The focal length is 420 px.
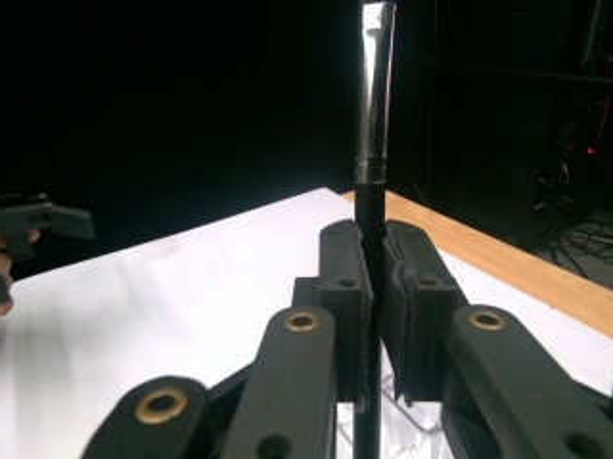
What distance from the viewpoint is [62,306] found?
465 mm

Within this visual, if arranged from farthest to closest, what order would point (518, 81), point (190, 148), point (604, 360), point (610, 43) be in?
point (610, 43), point (518, 81), point (190, 148), point (604, 360)

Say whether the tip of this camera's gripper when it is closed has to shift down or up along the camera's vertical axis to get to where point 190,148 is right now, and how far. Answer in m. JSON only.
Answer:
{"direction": "up", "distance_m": 0.175}

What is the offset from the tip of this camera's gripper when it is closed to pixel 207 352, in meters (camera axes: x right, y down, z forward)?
(-0.105, 0.105, 0.271)

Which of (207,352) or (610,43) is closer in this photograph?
(207,352)

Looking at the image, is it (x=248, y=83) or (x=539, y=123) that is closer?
(x=248, y=83)

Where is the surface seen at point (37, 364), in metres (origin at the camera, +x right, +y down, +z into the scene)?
(-0.242, 0.122, 0.390)

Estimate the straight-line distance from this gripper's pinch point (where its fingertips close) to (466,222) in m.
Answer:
1.92

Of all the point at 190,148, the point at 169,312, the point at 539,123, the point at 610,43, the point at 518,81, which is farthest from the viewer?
the point at 610,43

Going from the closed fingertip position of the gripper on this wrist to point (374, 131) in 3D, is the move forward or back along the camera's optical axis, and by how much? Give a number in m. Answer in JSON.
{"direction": "back", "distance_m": 0.024}

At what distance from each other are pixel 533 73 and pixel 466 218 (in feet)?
2.88

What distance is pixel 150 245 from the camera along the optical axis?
1.874ft

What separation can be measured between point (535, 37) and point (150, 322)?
154.4 centimetres

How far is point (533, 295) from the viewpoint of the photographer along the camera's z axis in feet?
1.43

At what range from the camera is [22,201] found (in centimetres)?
39.2

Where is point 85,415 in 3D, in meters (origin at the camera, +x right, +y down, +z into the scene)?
(-0.171, 0.145, 0.334)

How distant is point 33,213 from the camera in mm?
377

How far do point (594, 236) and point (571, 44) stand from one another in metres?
0.83

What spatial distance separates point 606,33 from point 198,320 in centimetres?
204.3

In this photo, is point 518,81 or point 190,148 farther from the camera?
point 518,81

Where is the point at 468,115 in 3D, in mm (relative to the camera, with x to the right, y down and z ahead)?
(682, -480, 1705)

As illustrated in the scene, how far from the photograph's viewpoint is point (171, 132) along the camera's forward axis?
2.775 ft

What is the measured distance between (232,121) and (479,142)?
3.959ft

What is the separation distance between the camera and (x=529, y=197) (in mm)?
1620

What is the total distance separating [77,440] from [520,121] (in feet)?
5.53

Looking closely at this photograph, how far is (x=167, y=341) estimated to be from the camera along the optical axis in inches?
15.81

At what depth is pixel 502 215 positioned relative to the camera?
68.30 inches
